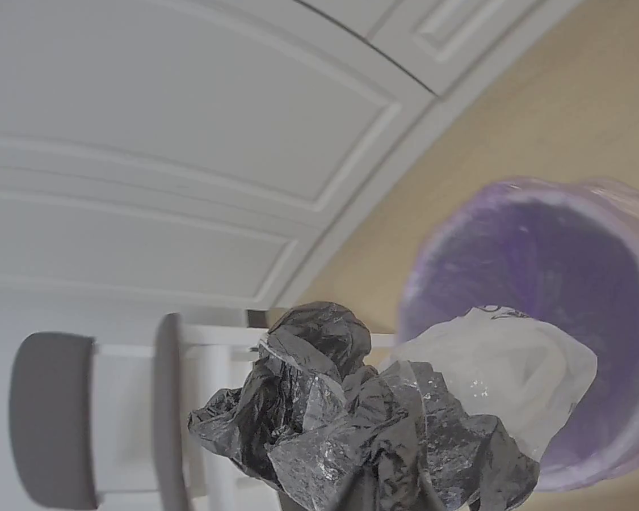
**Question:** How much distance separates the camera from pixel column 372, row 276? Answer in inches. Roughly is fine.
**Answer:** Relative to the camera, pixel column 372, row 276 sits at a depth of 28 in.

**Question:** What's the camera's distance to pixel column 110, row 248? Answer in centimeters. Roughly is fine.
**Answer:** Looking through the camera, pixel column 110, row 248 is about 64 cm away.

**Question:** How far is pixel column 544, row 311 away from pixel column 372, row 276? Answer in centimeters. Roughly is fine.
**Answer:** The distance from pixel column 544, row 311 to pixel column 372, row 276 is 47 cm.

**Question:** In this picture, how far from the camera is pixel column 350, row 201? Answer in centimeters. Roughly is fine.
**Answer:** From the viewpoint of this photo, pixel column 350, row 201 is 72 cm away.

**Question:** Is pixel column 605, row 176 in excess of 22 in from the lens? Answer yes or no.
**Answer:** No

